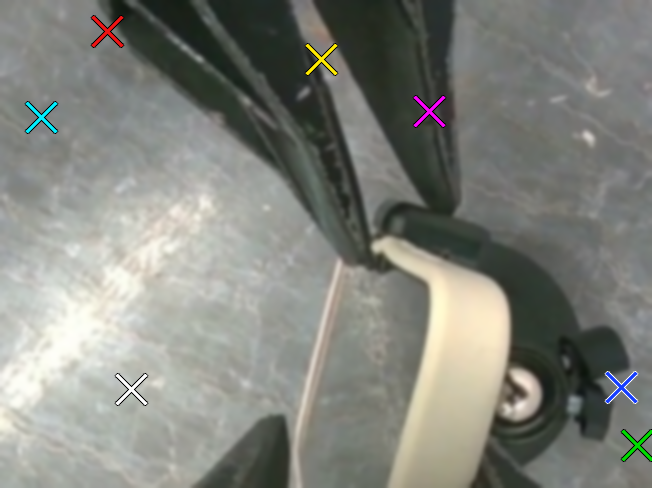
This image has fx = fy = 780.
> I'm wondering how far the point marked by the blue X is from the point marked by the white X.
0.23 metres.
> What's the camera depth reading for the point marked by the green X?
0.35 metres.
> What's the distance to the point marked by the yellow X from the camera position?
0.38 metres.
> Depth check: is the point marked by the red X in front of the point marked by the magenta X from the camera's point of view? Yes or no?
No.
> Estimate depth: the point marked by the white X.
0.37 metres.
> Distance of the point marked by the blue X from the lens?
0.35 metres.
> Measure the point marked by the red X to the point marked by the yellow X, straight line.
0.10 metres.
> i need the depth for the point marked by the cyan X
0.39 metres.
